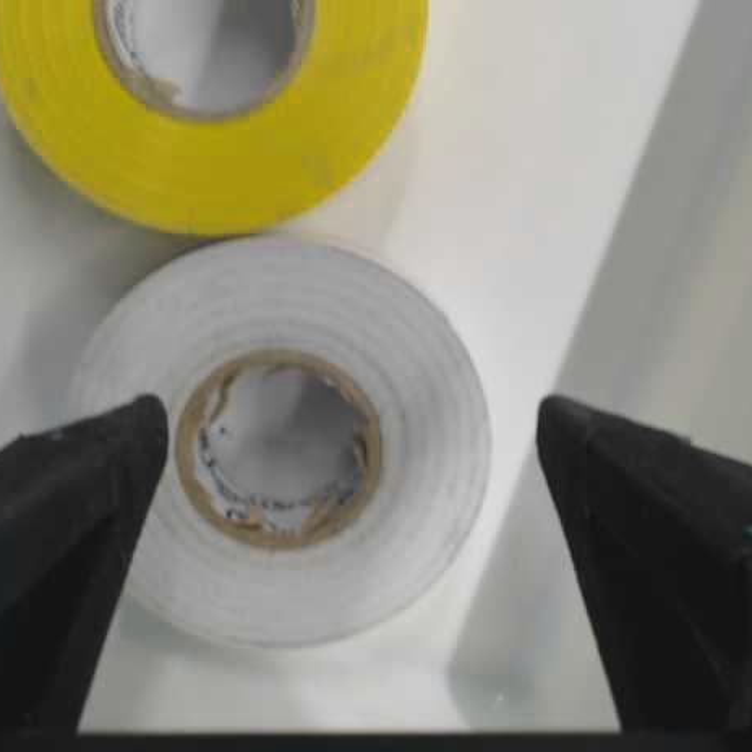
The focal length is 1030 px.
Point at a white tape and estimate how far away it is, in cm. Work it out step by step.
Pixel: (258, 295)
Endpoints: (230, 244), (349, 633)
Size in the image = sqrt((349 - 230)^2 + (633 - 244)^2) = 407 px
True size ≈ 7.4 cm
Depth = focal length * true size / size in the image = 1030 * 7.4 / 407 = 18.7 cm
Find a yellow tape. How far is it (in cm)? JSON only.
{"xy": [175, 174], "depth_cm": 17.6}
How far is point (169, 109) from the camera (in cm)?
17.4
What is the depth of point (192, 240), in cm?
19.8
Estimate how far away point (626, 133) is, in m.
0.20
